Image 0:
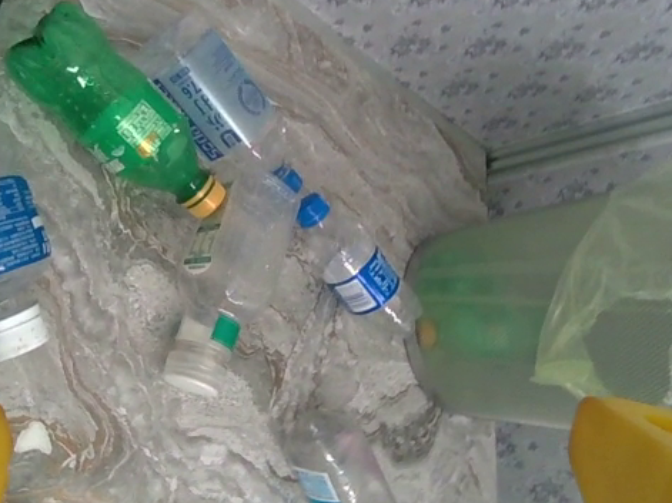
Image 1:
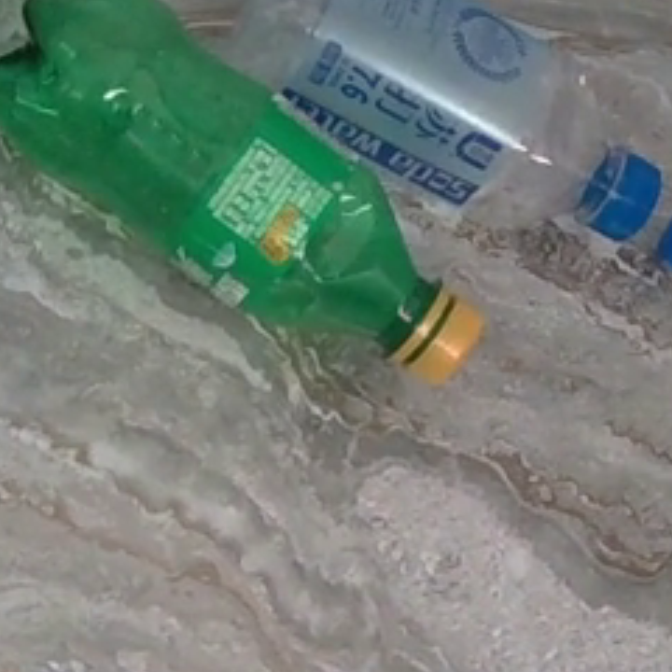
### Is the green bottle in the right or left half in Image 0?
left

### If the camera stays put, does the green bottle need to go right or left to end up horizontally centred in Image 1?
right

